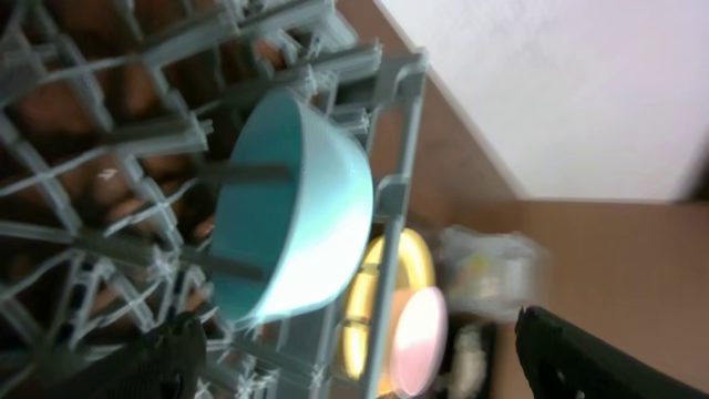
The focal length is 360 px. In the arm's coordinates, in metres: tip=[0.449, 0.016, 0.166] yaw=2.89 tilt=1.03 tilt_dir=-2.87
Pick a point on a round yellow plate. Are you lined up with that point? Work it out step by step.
Round yellow plate: pixel (414, 273)
Going straight down, the gripper lands at: (104, 259)
Offset right in the picture ≈ 0.363 m
Offset up in the picture ≈ -0.069 m
Picture right, in the arm's axes = (cos(yaw), sin(yaw)) = (cos(2.89), sin(2.89)) = (-0.969, 0.249)
Picture up, in the arm's axes = (-sin(yaw), cos(yaw)) = (-0.249, -0.969)
Move = offset right × picture right + offset up × picture up = 0.363 × (-0.969, 0.249) + (-0.069) × (-0.249, -0.969) = (-0.335, 0.157) m
Target = tip + move = (0.449, 0.016) + (-0.335, 0.157) = (0.114, 0.173) m
Distance to move = √((-0.335)² + 0.157²) = 0.370 m
Lined up (within 0.02 m)? 0.370 ≥ 0.02, so no
